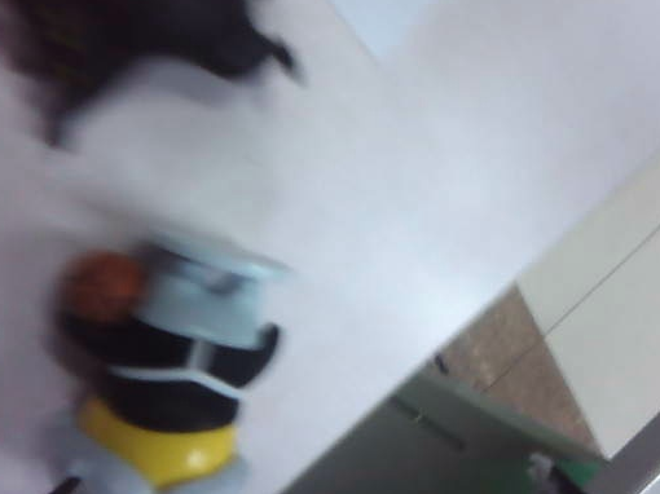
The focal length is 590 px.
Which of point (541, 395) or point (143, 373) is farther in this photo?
point (541, 395)

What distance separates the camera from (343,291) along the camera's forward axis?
0.536 ft

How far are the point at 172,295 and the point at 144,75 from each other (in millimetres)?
49

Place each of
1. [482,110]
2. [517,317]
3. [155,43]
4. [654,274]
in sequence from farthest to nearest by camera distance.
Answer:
[654,274], [517,317], [482,110], [155,43]

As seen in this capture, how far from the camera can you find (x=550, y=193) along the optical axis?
0.187m

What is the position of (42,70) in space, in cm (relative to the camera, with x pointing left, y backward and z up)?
(5.8, -12.4, 3.6)

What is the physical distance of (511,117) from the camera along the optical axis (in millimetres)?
175

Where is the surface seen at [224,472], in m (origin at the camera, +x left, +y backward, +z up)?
(0.023, -0.131, -0.050)

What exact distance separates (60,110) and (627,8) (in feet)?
0.554

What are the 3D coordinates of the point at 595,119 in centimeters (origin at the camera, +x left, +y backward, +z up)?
(-8.7, -18.9, 4.2)

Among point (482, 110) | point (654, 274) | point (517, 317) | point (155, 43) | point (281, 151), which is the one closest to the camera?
point (155, 43)

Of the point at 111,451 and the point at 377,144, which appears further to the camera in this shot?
the point at 377,144

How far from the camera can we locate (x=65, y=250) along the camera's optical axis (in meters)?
0.133

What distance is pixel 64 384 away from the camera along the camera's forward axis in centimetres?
13.9

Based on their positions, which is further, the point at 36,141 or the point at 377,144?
the point at 377,144

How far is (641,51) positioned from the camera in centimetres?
19.1

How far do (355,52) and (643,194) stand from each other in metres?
1.366

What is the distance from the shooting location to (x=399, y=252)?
168 mm

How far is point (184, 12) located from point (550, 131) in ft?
0.386

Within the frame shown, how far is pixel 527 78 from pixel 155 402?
0.446 feet

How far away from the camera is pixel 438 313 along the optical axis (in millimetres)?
178

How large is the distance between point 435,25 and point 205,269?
90 millimetres

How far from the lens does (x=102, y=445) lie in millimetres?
125
